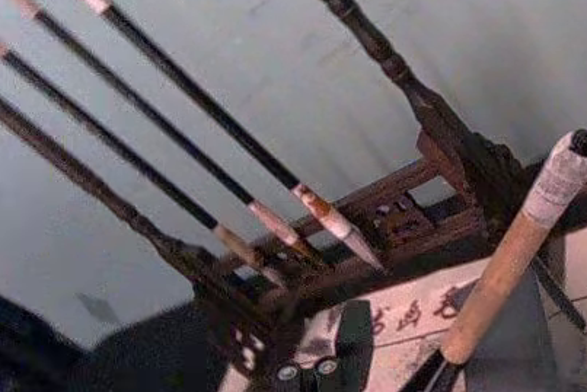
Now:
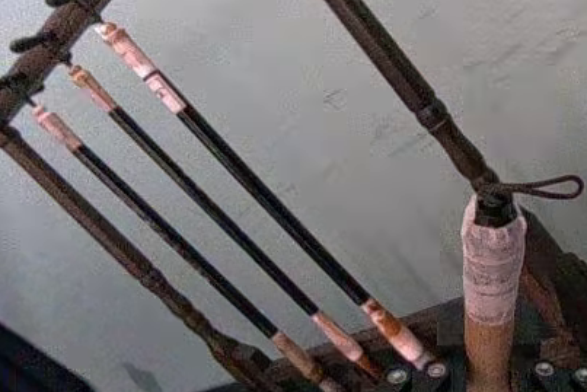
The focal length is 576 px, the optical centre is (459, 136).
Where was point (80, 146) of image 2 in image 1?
[10, 52]
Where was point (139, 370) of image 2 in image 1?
[93, 299]
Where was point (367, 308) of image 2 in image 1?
[298, 191]
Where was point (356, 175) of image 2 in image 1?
[287, 85]
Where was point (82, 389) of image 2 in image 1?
[37, 325]
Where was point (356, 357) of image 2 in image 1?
[292, 241]
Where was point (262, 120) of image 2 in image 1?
[192, 35]
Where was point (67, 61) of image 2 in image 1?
out of view
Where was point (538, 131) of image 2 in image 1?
[452, 33]
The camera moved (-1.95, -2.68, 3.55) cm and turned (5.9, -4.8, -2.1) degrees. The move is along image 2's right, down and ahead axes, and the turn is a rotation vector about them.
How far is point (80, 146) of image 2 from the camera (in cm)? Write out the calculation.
Same point in image 1: (10, 52)
Lens distortion: too large to triangulate
Depth by eye ~ 30.6 cm
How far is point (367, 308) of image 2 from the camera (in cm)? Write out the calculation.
Same point in image 1: (298, 191)
Lens distortion: small
Corrected for the turn = (298, 191) rotated by (-5.9, 4.8, 2.1) degrees = (344, 245)
Parallax in y = 245 - 308 = -63 px
Pixels from centre = 245 - 136 = 109 px
Depth = (focal length * move down - pixels from centre * move ahead) / parallax = (576 * (-2.68) - 109 * 3.55) / (-63) = (-1543.68 - 386.95) / (-63) = -1930.63 / (-63) = 30.6 cm
